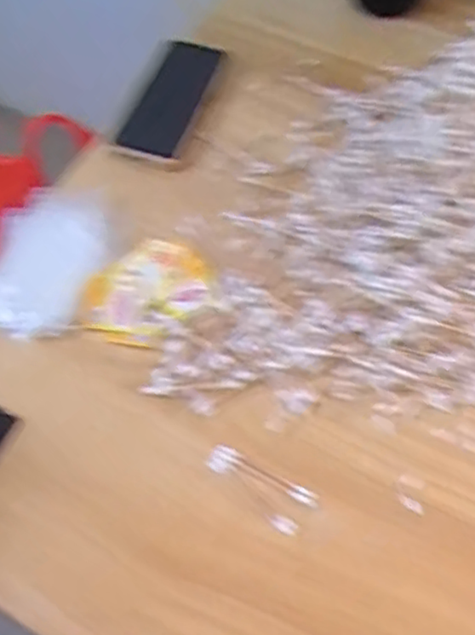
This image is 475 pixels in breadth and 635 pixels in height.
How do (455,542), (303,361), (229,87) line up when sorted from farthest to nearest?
(229,87)
(303,361)
(455,542)

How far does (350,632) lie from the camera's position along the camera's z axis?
17.43 inches

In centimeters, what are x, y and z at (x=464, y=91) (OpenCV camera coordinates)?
(18.3, -18.2, 58.1)

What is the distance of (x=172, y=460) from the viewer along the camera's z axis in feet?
1.589

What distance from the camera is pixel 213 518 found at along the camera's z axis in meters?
0.468

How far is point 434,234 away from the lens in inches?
21.66

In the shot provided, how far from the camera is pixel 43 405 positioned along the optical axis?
1.646ft

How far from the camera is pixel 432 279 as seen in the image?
544 millimetres

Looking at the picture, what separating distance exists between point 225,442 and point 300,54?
440 millimetres

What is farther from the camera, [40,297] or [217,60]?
[217,60]

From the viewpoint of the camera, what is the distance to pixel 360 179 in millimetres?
617

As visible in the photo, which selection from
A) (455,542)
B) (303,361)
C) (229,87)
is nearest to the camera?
(455,542)

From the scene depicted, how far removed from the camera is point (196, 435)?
1.633ft

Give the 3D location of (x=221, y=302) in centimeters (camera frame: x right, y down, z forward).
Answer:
(-1.4, -1.2, 55.6)

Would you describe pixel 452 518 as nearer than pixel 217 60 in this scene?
Yes

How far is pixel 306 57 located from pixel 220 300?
1.045 ft

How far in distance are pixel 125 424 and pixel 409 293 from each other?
0.792 ft

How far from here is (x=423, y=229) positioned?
21.71 inches

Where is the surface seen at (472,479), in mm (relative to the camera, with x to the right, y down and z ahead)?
(166, 115, 494)

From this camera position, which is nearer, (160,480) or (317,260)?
(160,480)

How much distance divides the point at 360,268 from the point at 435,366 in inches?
3.87

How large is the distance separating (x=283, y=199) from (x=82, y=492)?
1.029ft

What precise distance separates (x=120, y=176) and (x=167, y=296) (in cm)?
16.0
